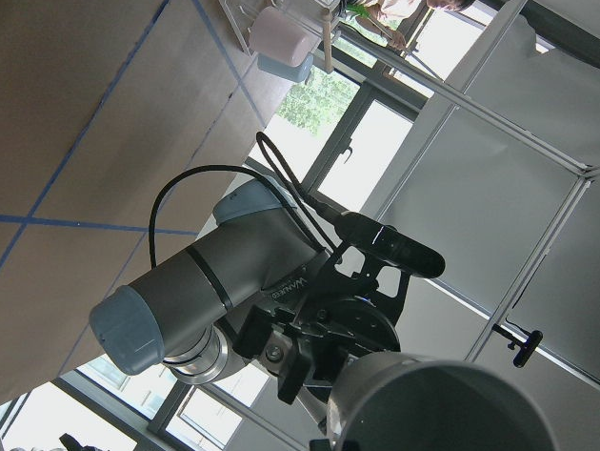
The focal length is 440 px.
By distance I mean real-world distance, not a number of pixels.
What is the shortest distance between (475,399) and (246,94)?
3.167 feet

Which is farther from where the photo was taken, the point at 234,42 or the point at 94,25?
the point at 234,42

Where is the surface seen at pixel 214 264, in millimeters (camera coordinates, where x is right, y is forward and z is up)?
(-83, 433, -38)

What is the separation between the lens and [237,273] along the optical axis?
43.8cm

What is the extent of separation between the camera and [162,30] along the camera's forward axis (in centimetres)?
63.6

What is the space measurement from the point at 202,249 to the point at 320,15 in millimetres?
459

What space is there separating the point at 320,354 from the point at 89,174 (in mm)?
555

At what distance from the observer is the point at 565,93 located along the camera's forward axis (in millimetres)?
2713

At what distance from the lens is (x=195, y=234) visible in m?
1.359

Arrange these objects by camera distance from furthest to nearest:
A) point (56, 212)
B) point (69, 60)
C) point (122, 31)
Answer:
point (56, 212) > point (122, 31) > point (69, 60)

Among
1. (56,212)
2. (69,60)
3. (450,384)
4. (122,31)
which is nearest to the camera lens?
(450,384)

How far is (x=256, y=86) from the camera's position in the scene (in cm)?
111.2

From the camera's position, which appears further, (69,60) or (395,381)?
(69,60)

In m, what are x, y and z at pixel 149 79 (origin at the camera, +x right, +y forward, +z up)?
(-0.229, 0.675, 0.222)

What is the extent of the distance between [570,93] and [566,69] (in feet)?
0.521

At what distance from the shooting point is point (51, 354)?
913mm

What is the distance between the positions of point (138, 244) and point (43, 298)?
26.9 centimetres

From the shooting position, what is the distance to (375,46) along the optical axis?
4.418 feet

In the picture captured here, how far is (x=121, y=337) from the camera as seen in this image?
15.57 inches

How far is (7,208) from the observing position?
553 mm

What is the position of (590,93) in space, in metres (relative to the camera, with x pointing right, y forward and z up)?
(1.780, 2.690, 0.805)

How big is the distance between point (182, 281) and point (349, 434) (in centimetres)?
24.3

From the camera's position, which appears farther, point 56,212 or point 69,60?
point 56,212
